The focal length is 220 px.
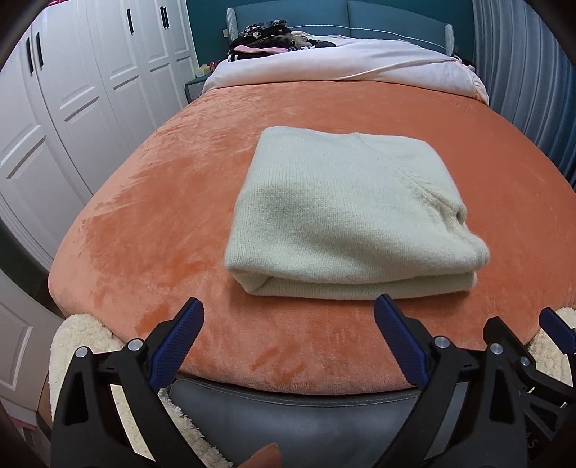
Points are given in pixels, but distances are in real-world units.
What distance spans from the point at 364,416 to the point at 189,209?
0.31 meters

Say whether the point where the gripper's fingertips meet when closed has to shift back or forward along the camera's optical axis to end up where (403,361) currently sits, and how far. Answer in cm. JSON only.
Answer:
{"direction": "back", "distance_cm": 6.2}

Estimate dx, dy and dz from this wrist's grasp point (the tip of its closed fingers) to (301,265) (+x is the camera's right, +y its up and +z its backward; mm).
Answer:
(10, 11, -33)

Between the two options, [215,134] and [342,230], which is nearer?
[342,230]

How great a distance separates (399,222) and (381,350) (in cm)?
10.5

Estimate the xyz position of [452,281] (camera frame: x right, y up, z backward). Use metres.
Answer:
(0.147, -0.043, -0.154)

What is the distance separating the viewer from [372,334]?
16.2 cm

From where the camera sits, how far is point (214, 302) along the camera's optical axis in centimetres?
19.2

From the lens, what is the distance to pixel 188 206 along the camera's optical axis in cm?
28.5

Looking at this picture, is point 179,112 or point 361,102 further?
point 179,112

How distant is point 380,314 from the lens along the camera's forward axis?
0.318 ft

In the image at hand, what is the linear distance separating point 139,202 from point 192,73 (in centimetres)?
187.3

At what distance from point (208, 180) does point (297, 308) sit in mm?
242

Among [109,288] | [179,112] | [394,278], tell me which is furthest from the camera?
[179,112]

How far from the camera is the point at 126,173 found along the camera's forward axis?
0.38m

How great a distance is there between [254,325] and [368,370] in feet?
0.34

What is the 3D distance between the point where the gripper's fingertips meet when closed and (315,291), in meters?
0.06

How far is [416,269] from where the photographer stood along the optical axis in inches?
5.71

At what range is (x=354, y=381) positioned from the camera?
0.14 metres

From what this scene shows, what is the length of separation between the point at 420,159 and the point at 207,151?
36.5 centimetres

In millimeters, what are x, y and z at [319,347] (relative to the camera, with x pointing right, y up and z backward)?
(25, -92, -160)

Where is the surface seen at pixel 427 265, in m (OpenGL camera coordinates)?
(0.104, -0.023, -0.140)

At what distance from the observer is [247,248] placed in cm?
15.6

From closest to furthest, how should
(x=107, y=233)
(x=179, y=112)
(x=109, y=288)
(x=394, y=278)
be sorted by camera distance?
(x=394, y=278) → (x=109, y=288) → (x=107, y=233) → (x=179, y=112)

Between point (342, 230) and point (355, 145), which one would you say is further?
point (355, 145)

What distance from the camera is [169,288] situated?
202 millimetres

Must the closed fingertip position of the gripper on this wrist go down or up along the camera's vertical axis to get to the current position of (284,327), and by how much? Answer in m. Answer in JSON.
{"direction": "down", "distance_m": 0.044}
